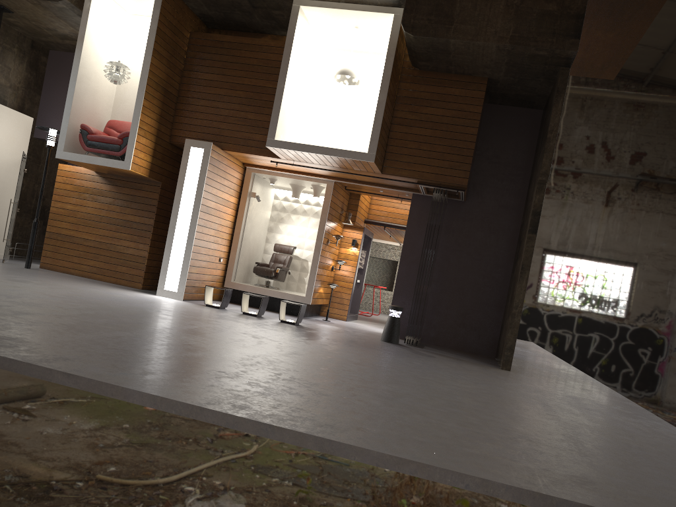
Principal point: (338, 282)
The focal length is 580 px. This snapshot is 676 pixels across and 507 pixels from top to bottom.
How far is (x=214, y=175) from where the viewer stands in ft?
37.9

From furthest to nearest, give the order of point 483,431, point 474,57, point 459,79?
1. point 459,79
2. point 474,57
3. point 483,431

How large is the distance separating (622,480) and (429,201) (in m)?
8.70

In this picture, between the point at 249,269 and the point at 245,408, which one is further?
the point at 249,269

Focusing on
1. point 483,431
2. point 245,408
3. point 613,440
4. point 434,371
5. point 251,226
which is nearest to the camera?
point 245,408

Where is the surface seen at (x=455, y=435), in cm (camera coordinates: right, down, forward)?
(89, 115, 439)

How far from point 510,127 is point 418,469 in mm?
9849

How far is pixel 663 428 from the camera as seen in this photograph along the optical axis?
6.74 m

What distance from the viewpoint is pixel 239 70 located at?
1164cm

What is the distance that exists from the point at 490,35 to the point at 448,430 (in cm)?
708

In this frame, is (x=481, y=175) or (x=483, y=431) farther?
(x=481, y=175)

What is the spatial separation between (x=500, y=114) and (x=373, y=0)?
359 cm

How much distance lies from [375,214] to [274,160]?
443 centimetres

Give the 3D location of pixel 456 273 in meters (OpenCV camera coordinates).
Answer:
(2.43, -0.19, 11.99)

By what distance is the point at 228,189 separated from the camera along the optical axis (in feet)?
40.2

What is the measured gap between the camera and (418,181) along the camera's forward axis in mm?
10992

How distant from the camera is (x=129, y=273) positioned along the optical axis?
12002 mm

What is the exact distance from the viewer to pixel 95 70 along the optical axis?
11.5 metres

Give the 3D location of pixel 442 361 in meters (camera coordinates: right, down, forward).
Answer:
(1.67, 1.26, 9.32)

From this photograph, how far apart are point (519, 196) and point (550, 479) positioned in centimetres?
893

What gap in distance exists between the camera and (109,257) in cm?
1211

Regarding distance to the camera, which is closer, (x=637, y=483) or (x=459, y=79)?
(x=637, y=483)

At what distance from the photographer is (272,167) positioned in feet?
41.3
